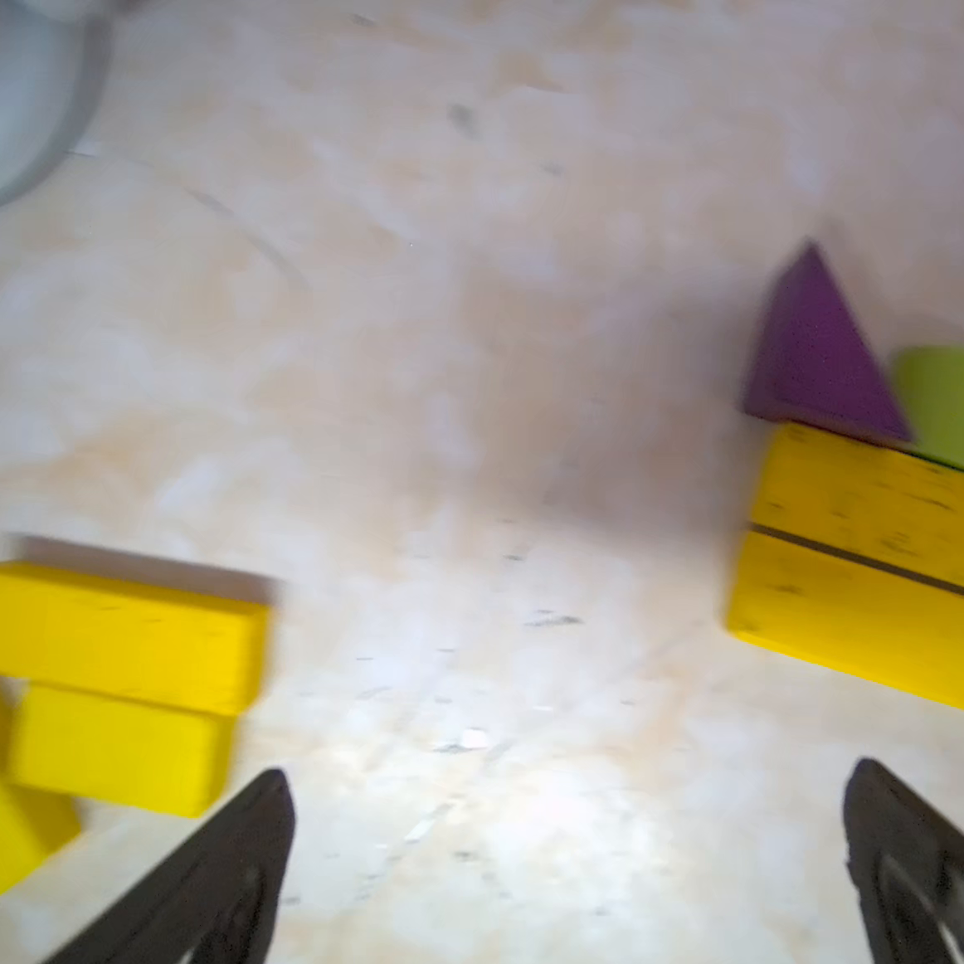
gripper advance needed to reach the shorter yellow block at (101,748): 5.7 cm
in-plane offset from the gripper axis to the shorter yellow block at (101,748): Left 13.9 cm, down 5.4 cm
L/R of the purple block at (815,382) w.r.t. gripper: Right
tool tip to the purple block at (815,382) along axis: 8.7 cm
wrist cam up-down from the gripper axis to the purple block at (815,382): Up 4.5 cm
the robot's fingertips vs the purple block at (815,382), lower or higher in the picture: Lower
